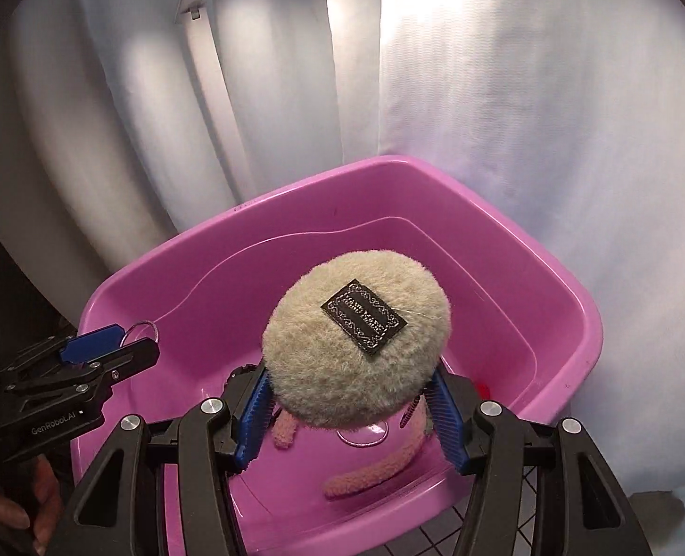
- point (331, 317) depth value: 9.3 cm
- estimated depth of the pink tub seen at (444, 179): 22.6 cm
- the beige fluffy hair clip seen at (357, 339) camera depth: 8.7 cm
- range to point (457, 456): 6.3 cm
- camera range to point (233, 230): 24.7 cm
- point (593, 308) distance to camera: 12.6 cm
- point (487, 228) distance from lens: 19.7 cm
